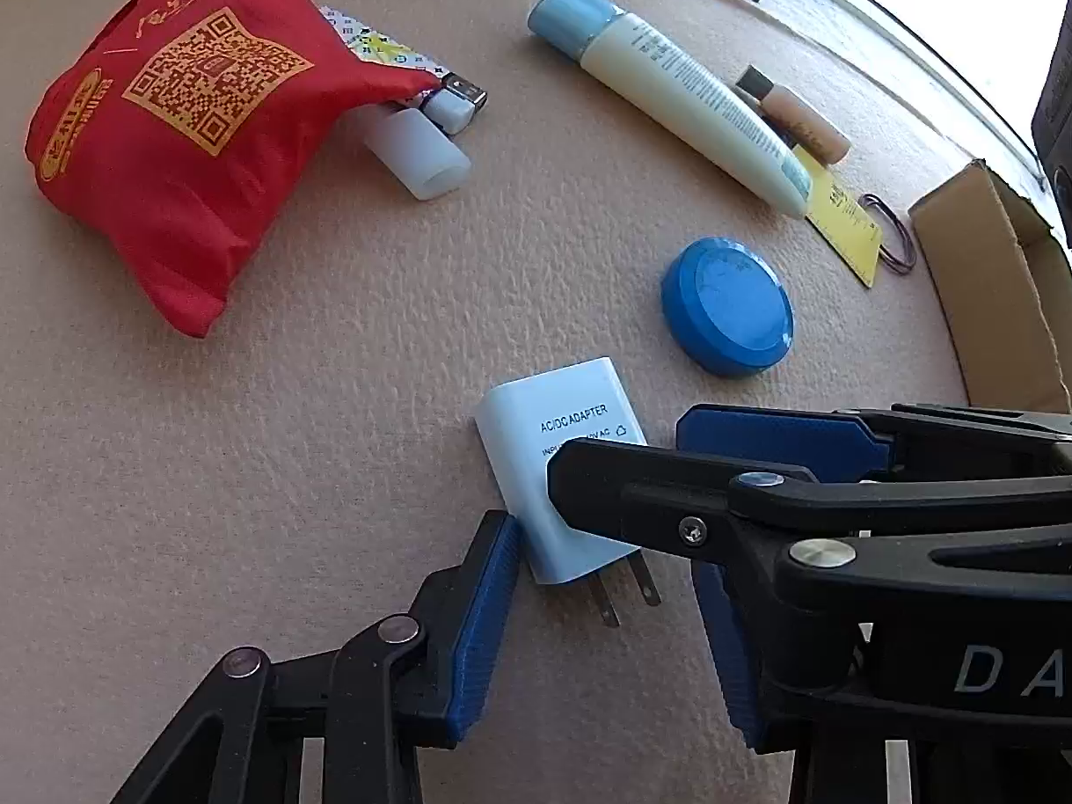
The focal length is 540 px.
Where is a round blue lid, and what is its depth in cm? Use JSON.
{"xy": [725, 305], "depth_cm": 17.1}
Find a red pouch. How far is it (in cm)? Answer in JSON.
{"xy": [184, 127], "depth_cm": 8.2}
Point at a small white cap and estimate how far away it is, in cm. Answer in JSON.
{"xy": [423, 158], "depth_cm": 14.3}
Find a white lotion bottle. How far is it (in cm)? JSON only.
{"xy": [618, 47], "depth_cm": 18.3}
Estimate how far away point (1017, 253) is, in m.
0.226
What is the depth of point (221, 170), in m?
0.091
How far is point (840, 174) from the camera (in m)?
0.274
